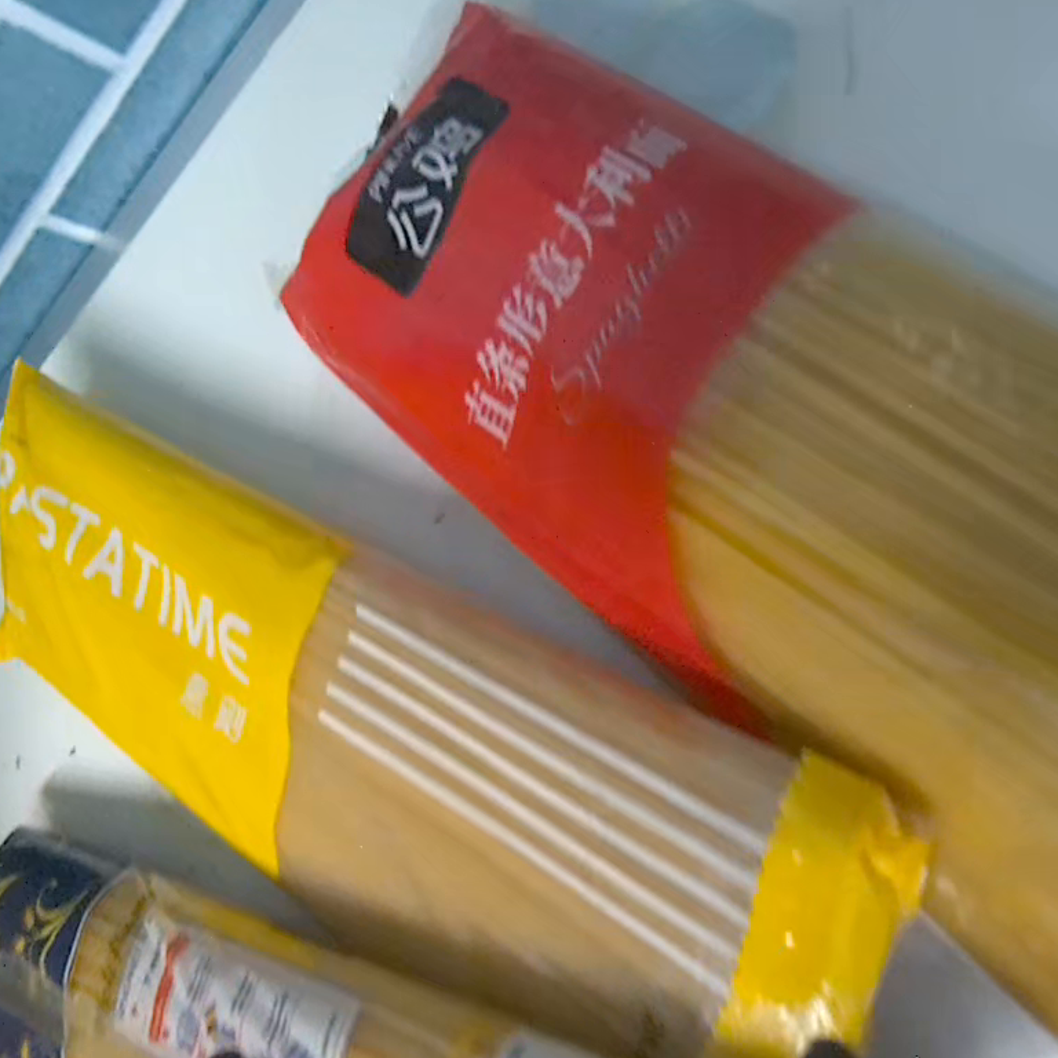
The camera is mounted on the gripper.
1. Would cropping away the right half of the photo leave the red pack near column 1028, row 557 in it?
No
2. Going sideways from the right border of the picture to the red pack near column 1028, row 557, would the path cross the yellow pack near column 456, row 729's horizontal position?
No
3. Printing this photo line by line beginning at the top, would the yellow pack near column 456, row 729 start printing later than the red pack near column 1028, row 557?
Yes
